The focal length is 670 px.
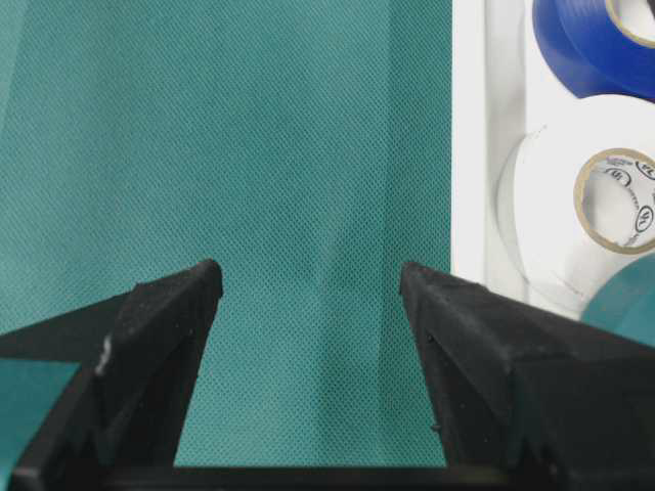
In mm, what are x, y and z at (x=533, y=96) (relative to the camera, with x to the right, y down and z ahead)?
(79, -60, 249)

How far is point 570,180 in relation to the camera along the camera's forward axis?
224 mm

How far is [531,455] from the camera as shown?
0.09 metres

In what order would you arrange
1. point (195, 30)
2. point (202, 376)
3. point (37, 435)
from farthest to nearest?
point (195, 30), point (202, 376), point (37, 435)

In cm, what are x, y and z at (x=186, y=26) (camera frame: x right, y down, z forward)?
(-4.9, -8.2, 23.8)

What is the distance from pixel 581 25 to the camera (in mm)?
235

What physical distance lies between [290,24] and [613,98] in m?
0.12

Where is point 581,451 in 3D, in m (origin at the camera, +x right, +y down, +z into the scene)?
(0.031, 0.023, 0.079)

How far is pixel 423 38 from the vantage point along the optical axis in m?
0.25

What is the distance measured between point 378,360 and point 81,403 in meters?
0.15

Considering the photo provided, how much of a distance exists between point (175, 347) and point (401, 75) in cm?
15.5

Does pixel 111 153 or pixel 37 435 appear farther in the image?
pixel 111 153

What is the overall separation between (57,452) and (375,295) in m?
0.16

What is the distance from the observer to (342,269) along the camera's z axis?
0.755 feet

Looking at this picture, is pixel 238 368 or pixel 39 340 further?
pixel 238 368

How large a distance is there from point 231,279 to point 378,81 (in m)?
0.09

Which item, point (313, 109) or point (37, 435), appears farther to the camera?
point (313, 109)

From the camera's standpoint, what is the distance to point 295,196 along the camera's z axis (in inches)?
9.17

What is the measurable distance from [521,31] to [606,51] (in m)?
0.03

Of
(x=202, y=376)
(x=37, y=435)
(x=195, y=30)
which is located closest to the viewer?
(x=37, y=435)

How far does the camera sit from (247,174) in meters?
0.23

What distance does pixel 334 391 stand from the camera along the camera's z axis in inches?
8.77

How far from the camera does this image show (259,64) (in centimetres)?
23.9
